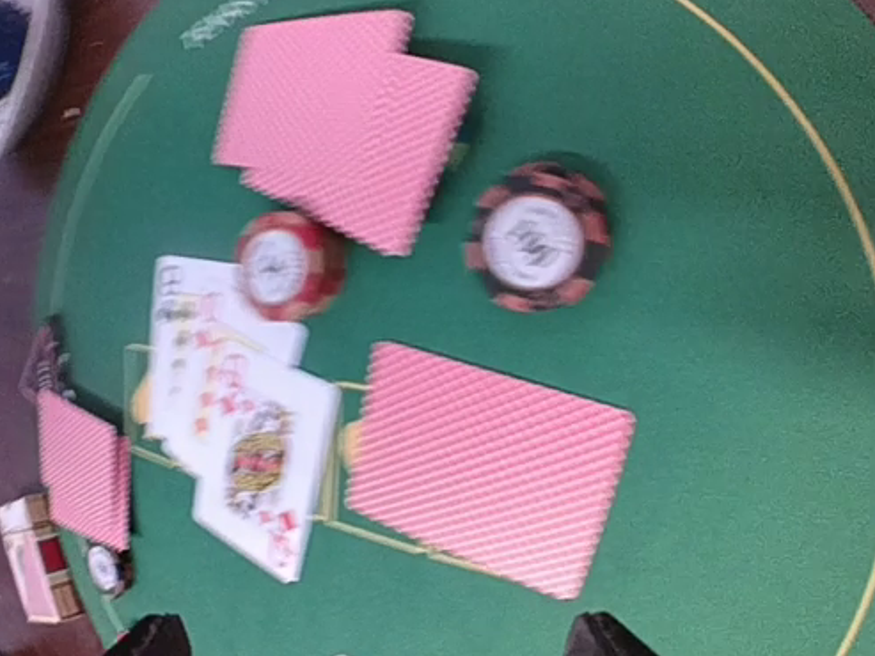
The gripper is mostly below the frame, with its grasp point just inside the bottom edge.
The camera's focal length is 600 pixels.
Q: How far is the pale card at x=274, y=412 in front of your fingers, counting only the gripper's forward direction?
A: 141 millimetres
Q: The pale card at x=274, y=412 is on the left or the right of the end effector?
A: left
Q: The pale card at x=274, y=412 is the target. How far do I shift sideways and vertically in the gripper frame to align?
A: left by 39 millimetres, down by 37 millimetres
